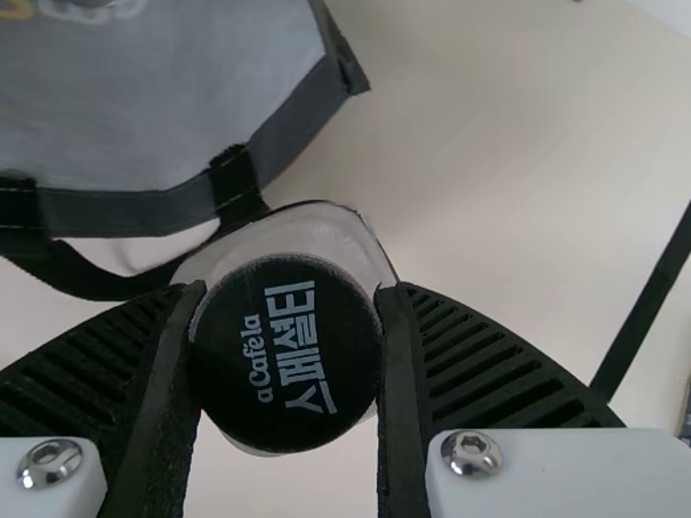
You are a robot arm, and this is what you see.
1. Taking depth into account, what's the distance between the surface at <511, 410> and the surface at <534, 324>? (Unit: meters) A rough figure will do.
Best guess: 0.33 m.
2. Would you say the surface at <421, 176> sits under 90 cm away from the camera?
Yep.
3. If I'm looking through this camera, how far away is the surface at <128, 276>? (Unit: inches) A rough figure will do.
It's 14 in away.
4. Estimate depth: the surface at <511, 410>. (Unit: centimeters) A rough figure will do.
It's about 8 cm away.
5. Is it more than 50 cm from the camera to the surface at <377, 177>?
Nope.
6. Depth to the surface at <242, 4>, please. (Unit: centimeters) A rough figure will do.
30 cm, roughly.
